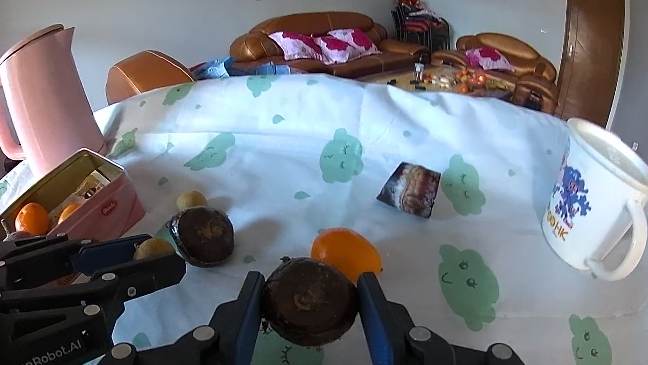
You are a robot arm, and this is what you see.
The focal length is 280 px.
The tin at column 116, row 207 is fixed. To meet it, should the dark brown round fruit at column 308, row 304 go farther from the camera or closer to the camera? Reply with one of those two words. farther
In the image, should the tin at column 116, row 207 move up or down to reach the dark brown round fruit at column 308, row 304? down
Which way along the image's horizontal axis does the tin at column 116, row 207 need to go to meet the dark brown round fruit at column 308, row 304? Reply with left or right. right
I'm curious, is the dark brown round fruit at column 308, row 304 wider than 0.02 m? Reply YES or NO. YES
